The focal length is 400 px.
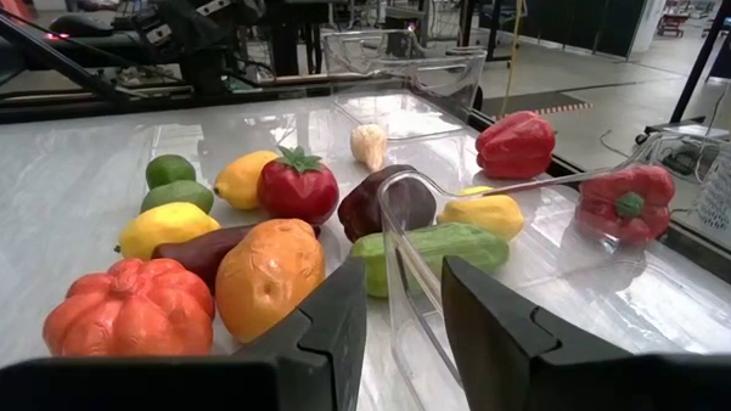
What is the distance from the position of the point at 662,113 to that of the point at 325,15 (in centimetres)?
367.9

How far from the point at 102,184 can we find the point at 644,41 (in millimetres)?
6560

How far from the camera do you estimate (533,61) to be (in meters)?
5.124

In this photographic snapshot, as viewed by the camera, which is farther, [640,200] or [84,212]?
[84,212]

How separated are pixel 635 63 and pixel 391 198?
20.277ft

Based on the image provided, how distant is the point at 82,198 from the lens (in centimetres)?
39.1

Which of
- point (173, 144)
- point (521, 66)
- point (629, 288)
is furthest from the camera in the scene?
point (521, 66)

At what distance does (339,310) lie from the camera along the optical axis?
72mm

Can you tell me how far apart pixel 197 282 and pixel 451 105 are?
1.497 ft

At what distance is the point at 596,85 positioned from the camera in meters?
4.201

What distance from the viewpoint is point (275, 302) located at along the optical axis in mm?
222

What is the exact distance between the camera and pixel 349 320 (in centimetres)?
7.3

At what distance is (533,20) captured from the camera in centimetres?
575.8

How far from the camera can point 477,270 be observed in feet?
0.303

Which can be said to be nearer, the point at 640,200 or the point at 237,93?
the point at 640,200

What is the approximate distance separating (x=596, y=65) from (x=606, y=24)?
2.443 ft

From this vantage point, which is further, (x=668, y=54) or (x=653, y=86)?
(x=668, y=54)

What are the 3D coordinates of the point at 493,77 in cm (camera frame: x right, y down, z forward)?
(135.7, -136.3, 418.4)

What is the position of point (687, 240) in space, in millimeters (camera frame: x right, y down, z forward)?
(272, 29, 329)

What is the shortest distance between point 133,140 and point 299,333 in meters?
0.553

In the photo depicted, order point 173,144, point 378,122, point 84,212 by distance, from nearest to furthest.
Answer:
point 84,212
point 173,144
point 378,122

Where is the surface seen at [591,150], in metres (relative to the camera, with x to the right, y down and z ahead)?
(1.631, -0.398, 2.826)

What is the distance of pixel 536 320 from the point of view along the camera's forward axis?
2.68 inches
